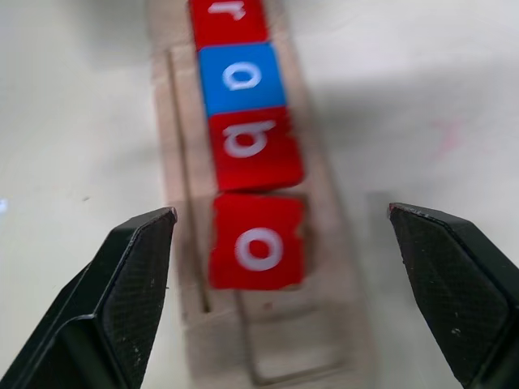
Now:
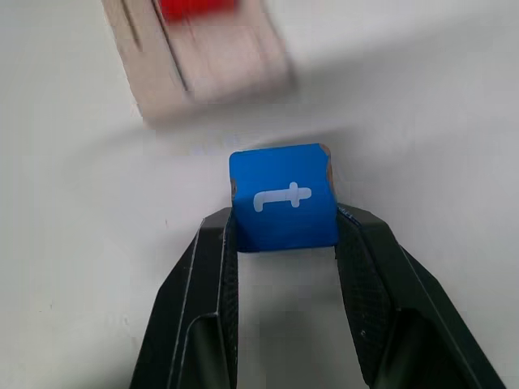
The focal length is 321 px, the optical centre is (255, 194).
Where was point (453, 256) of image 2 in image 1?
out of view
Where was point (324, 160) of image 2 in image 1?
moved
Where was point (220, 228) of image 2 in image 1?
on the gripper
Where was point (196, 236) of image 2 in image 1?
on the gripper
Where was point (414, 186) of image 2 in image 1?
out of view
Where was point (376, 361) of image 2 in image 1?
on the gripper
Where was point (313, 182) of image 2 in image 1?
moved
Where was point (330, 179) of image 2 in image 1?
moved
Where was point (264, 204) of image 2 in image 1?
moved
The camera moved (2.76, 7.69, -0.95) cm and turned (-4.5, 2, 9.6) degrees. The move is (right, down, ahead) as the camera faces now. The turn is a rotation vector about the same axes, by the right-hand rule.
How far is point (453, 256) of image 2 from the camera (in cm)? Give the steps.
Match in image 1: out of view, so can't triangulate
Depth by eye ≈ 12.0 cm
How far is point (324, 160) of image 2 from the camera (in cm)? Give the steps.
Match in image 1: it moved, so can't triangulate
Depth by eye ≈ 9.5 cm
